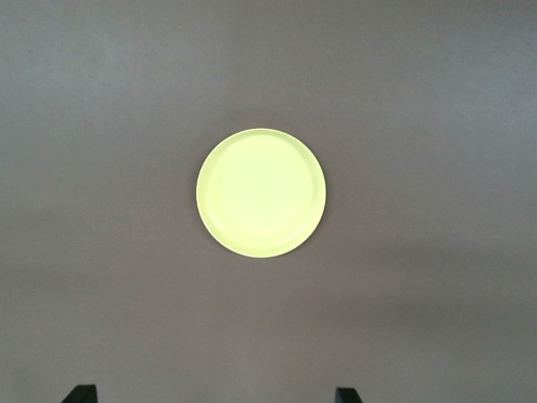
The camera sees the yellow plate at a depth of 0.583 m.
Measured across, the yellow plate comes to 0.185 m.
